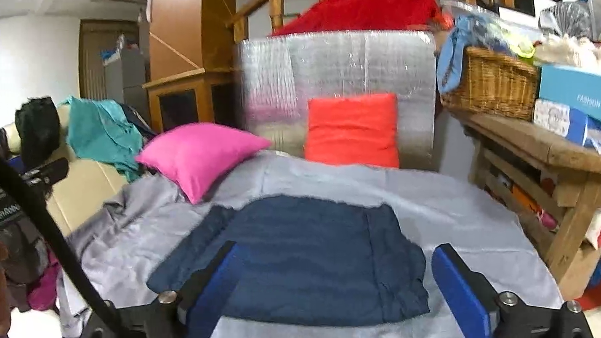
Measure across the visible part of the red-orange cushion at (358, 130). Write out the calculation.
Actual size ≈ 39.0 cm
Opposite edges: (308, 130), (396, 130)
Apparent size = 396 - 308 = 88 px
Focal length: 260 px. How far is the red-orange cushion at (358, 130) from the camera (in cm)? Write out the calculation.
Distance = focal length · actual size / apparent size = 260 · 39.0 / 88 = 115.2 cm
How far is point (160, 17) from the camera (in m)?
0.94
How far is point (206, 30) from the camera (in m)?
0.99
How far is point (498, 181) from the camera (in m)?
1.04
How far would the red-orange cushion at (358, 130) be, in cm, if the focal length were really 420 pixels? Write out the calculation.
Distance = focal length · actual size / apparent size = 420 · 39.0 / 88 = 186.1 cm
